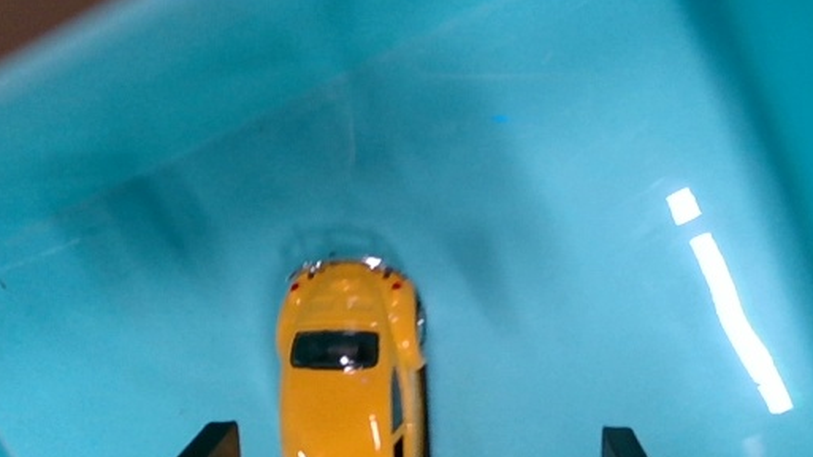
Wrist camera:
Question: From the tips of the fingers, how far forward along the approach axis is the yellow beetle car, in inches? Leave out the unit.
Answer: 0.7

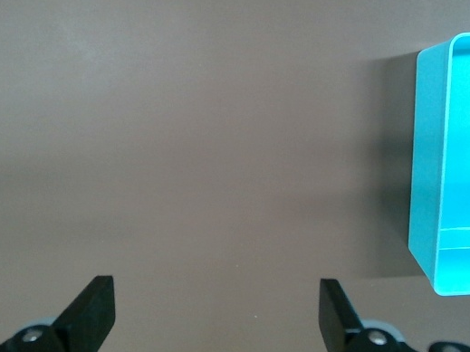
Question: From the tips of the fingers, how far forward along the approach axis is the blue bin at 428,167, in inches? Leave out the unit.
Answer: 11.5

